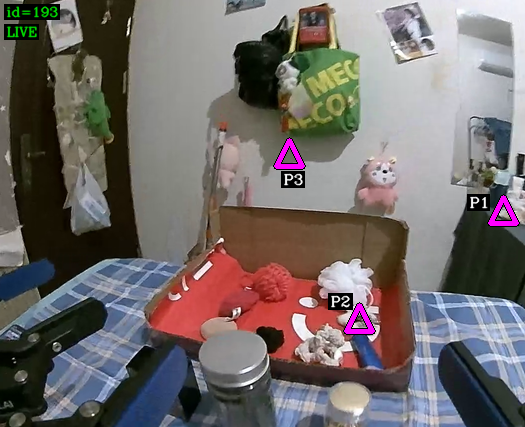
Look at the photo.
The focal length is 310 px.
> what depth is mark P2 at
43.7 centimetres
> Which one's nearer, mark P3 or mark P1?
Mark P1
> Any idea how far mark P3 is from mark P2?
109.2 centimetres
